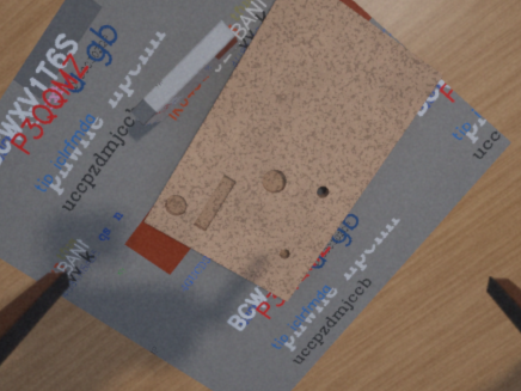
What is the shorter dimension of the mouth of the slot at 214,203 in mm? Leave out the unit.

9

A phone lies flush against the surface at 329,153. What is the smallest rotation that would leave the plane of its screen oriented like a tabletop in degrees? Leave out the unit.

0

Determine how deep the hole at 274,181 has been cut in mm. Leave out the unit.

7

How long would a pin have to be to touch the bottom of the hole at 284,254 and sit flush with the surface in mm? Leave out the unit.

7

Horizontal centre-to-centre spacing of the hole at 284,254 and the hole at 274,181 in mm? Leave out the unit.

53

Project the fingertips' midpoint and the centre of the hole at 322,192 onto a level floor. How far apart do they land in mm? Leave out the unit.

44

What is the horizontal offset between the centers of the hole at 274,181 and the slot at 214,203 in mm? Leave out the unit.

43

